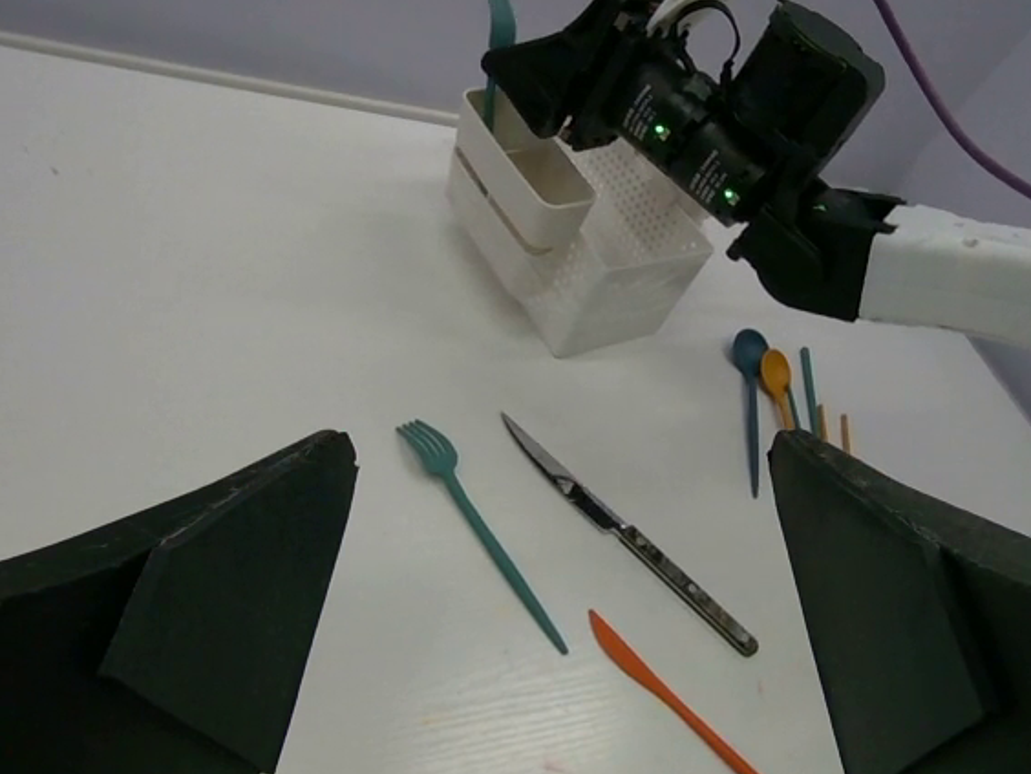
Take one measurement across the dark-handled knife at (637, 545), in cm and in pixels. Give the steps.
Actual size ≈ 21.4 cm
Opposite edges: (513, 436), (756, 650)
Size in pixels = √((756 − 513)² + (650 − 436)²) = 324 px
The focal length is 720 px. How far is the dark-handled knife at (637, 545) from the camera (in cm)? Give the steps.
Depth = focal length × actual size ÷ size in pixels = 720 × 21.4 ÷ 324 = 47.6 cm
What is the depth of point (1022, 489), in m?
0.708
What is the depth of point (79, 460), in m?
0.376
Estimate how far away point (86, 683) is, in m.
0.076
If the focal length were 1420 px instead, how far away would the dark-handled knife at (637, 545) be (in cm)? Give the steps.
Depth = focal length × actual size ÷ size in pixels = 1420 × 21.4 ÷ 324 = 93.8 cm
